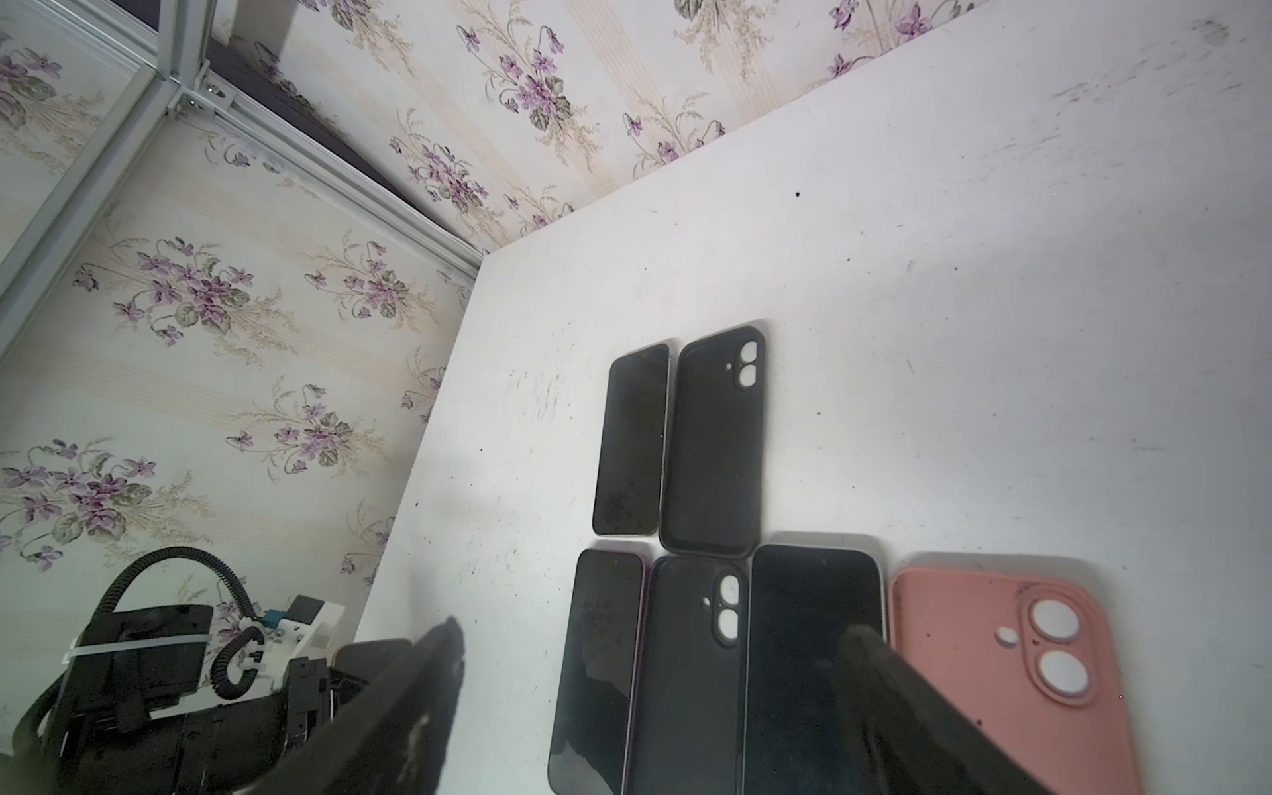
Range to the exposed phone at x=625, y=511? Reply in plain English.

0.345m, roughly.

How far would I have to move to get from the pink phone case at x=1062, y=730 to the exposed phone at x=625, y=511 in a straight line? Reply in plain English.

0.250m or so.

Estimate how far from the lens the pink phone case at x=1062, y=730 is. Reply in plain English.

Roughly 0.170m.

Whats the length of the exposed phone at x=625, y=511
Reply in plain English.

Roughly 0.147m.

